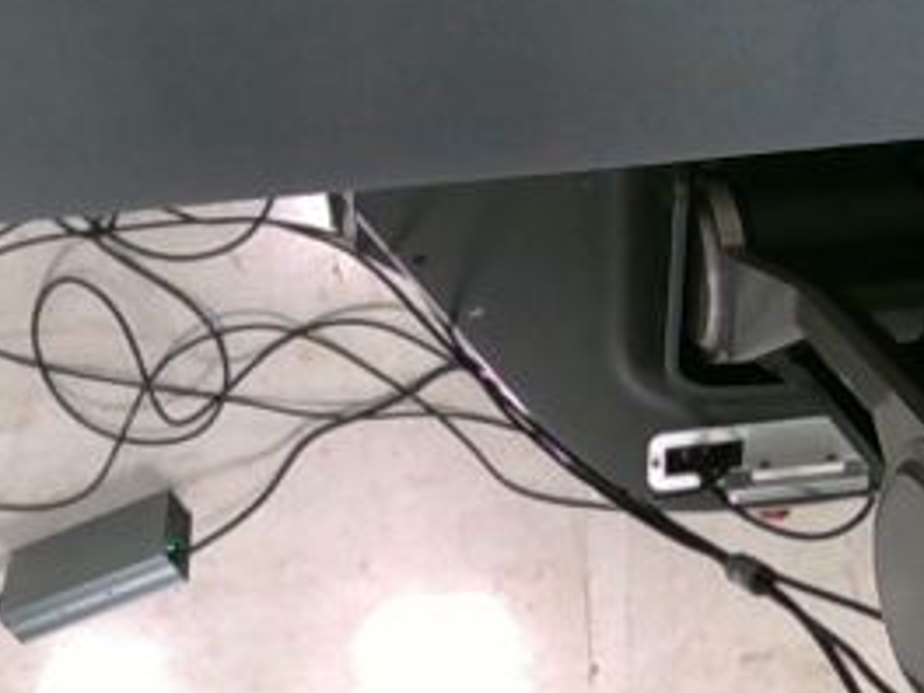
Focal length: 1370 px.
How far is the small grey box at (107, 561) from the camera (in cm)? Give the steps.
Actual size ≈ 21.5 cm
Edges: (2, 601), (189, 530)
Apparent size = √((189 - 2)² + (601 - 530)²) = 200 px
Depth = focal length · actual size / apparent size = 1370 · 21.5 / 200 = 147.3 cm
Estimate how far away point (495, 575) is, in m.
1.544
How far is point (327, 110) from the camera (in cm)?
22.0
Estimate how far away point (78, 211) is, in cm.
23.0
